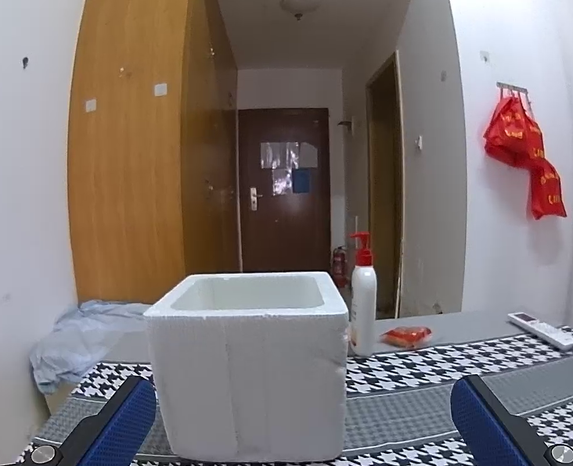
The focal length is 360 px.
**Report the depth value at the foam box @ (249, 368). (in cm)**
roughly 29.0 cm

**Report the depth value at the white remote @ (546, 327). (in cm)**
roughly 54.1 cm

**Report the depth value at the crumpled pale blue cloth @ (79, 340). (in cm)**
roughly 118.8 cm

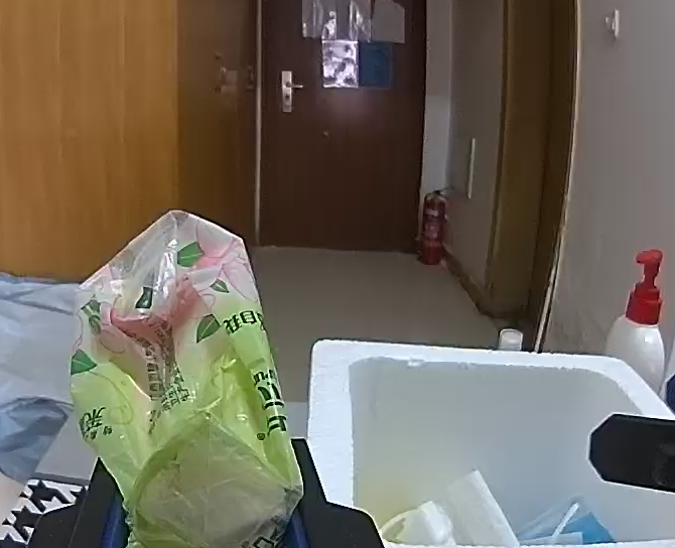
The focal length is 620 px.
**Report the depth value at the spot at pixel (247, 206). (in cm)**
roughly 330.7 cm

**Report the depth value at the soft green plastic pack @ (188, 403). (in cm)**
roughly 10.2 cm

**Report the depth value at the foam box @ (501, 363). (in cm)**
roughly 31.6 cm

